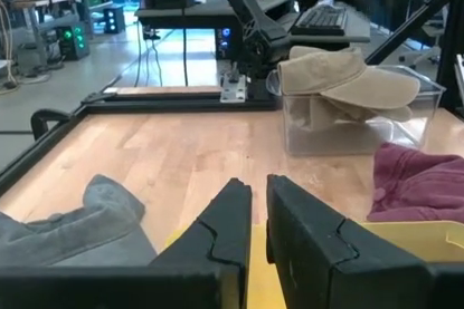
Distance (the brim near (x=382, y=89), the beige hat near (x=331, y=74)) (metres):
0.073
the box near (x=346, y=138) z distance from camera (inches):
21.6
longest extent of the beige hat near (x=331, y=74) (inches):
7.5
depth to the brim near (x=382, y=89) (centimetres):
49.9
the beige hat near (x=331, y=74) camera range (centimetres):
50.5
